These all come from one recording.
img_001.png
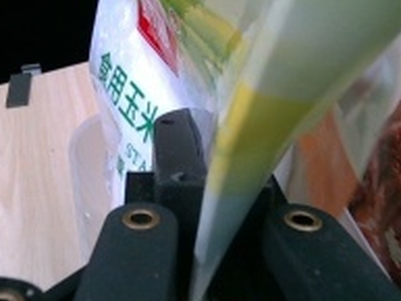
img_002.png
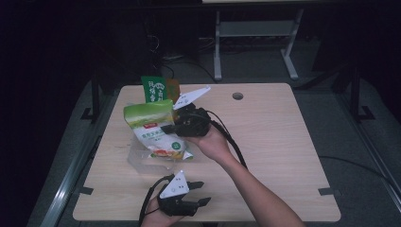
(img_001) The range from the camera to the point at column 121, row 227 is 0.070 metres.
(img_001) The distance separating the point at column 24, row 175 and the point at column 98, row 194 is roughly 0.109 metres.
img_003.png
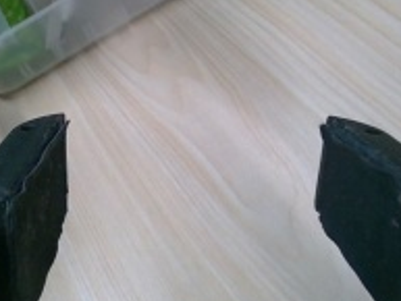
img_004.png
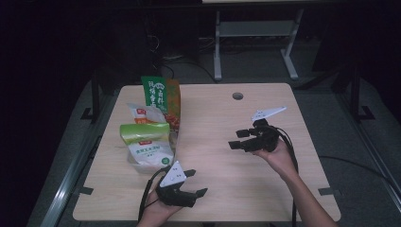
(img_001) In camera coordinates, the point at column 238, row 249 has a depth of 0.083 metres.
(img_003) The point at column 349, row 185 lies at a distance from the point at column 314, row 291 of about 0.118 metres.
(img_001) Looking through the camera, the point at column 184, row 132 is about 0.099 metres away.
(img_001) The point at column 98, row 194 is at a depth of 0.290 metres.
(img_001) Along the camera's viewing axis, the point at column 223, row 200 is 0.075 metres out.
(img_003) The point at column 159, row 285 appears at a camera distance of 0.214 metres.
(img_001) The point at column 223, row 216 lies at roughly 0.077 metres from the camera.
